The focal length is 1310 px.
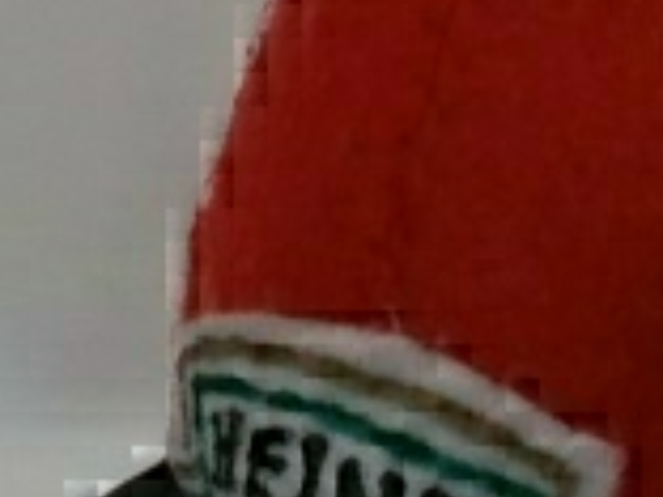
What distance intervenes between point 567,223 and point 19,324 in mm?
137

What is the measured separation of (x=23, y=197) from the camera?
22.4cm

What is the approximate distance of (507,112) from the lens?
0.353 ft

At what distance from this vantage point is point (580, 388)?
0.110m

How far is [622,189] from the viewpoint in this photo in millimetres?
108

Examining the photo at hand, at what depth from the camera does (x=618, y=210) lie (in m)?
0.108

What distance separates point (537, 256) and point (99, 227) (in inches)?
5.17

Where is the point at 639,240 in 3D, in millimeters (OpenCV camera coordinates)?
(24, -1, 109)

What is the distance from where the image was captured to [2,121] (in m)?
0.225

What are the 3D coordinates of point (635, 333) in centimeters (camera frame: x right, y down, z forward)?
(2.4, 0.7, 11.0)

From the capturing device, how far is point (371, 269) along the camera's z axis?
0.110m

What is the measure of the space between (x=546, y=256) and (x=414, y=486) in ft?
0.072

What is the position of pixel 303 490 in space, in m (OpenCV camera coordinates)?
(-0.002, 0.021, 0.115)

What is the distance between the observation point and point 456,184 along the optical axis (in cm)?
10.8

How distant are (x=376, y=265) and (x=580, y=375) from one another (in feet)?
0.061

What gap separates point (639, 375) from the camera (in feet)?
0.363
